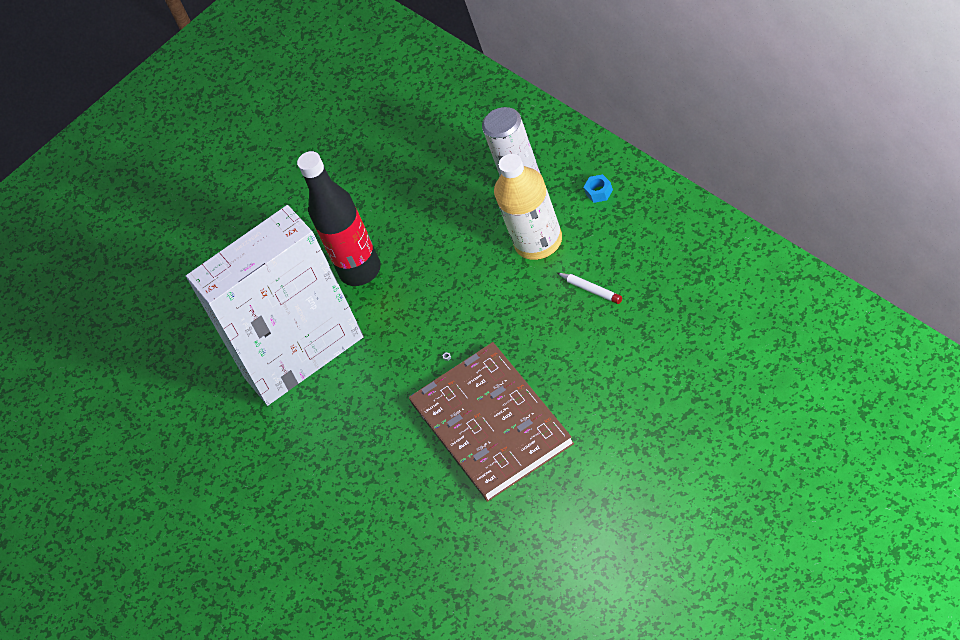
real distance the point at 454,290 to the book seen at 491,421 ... 0.8 ft
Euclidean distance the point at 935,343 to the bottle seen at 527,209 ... 1.8 ft
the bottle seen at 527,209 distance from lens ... 9.5 ft
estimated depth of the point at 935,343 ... 9.0 ft
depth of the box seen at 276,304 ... 9.3 ft
